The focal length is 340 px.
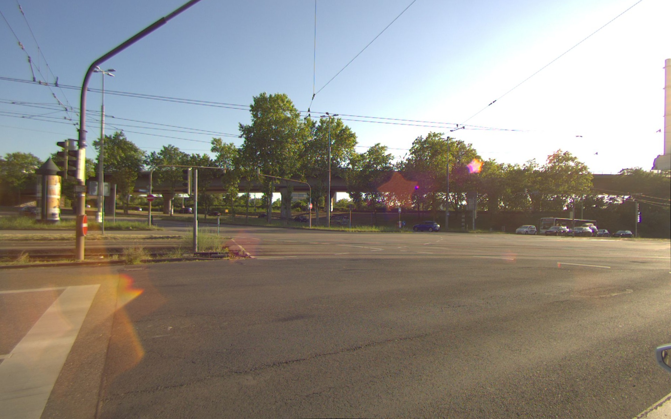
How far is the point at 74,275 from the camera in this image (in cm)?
732

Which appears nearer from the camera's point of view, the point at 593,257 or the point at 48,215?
the point at 593,257

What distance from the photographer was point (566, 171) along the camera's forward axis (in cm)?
7910

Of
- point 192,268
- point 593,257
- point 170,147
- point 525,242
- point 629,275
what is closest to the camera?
point 192,268

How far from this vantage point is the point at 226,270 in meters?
8.49

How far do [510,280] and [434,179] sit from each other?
5858cm

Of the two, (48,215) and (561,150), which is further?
(561,150)

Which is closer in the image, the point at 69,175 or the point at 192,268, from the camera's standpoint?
the point at 192,268

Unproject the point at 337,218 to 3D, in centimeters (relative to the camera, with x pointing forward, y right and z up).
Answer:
(6275, -10, -115)

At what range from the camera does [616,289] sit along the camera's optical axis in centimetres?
744

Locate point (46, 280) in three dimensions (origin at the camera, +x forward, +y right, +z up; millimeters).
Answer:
(6897, -5841, -1315)

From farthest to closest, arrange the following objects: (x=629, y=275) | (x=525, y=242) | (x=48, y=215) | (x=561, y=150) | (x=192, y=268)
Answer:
(x=561, y=150) → (x=48, y=215) → (x=525, y=242) → (x=629, y=275) → (x=192, y=268)

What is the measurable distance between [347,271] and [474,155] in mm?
75301

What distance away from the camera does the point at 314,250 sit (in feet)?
45.8

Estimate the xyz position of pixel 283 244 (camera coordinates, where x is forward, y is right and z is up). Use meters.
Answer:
(16.26, -2.57, -1.49)

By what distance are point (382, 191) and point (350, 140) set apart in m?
29.7

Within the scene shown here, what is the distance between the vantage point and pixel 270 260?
35.6 feet

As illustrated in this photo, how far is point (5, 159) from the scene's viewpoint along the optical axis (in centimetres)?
7658

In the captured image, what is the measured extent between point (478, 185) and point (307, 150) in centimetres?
3227

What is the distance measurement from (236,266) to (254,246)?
6031mm

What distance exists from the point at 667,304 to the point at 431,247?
10227 mm

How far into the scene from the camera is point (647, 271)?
10.1 m

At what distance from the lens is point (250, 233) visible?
2431cm
